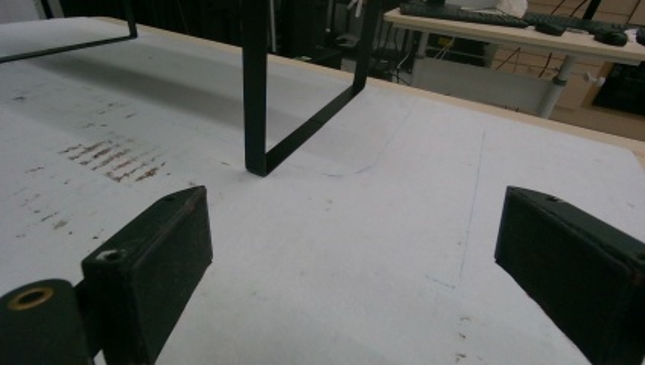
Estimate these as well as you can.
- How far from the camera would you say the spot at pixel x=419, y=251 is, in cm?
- Approx. 17.3 cm
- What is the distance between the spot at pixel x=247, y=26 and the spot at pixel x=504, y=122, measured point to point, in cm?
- Approx. 26.8 cm
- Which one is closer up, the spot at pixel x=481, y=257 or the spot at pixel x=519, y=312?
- The spot at pixel x=519, y=312
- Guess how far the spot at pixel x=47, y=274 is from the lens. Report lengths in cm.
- Approx. 14.4 cm
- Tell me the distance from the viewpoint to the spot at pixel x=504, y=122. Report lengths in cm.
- Approx. 32.3 cm
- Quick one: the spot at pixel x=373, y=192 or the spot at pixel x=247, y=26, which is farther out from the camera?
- The spot at pixel x=373, y=192
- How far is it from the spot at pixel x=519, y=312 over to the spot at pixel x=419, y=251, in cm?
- Approx. 5.1 cm
